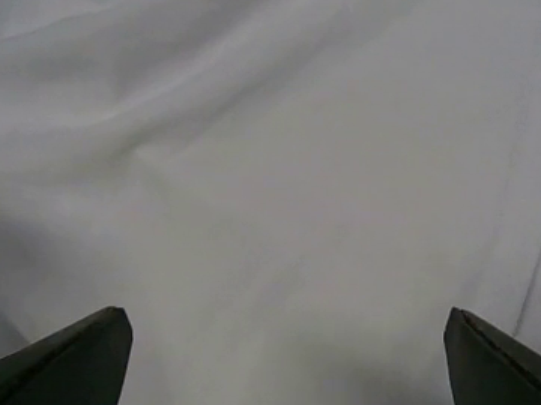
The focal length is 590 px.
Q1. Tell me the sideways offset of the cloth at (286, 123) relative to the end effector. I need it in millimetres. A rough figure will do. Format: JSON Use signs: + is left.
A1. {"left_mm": 6}

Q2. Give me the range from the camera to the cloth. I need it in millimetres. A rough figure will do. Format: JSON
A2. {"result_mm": 272}

